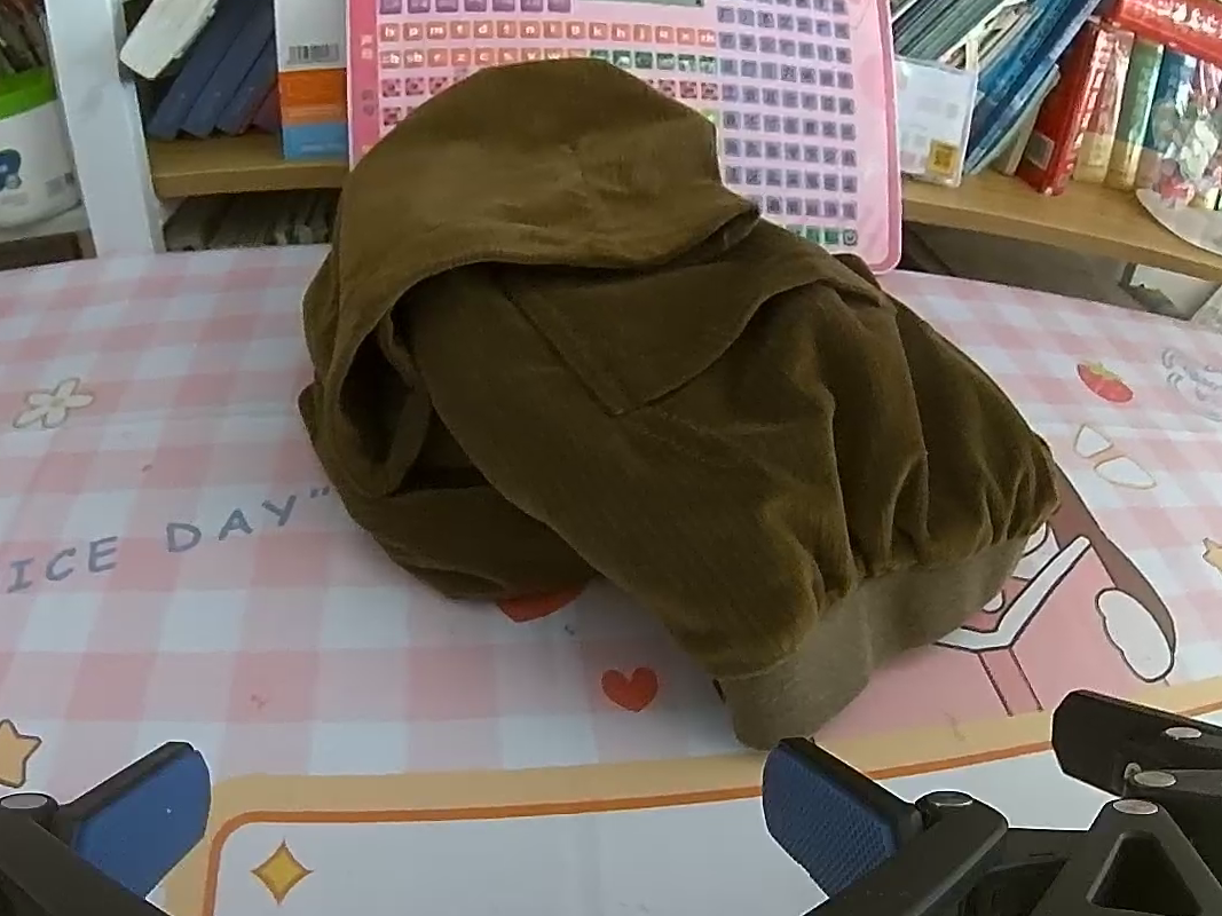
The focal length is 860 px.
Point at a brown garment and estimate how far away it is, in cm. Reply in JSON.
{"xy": [635, 392], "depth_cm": 22.0}
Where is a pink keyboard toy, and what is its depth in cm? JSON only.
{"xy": [774, 60], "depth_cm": 39.7}
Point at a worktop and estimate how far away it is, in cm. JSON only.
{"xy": [142, 463], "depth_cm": 31.4}
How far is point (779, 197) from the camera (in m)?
0.423
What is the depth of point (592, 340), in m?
0.230
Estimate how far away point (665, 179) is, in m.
0.282
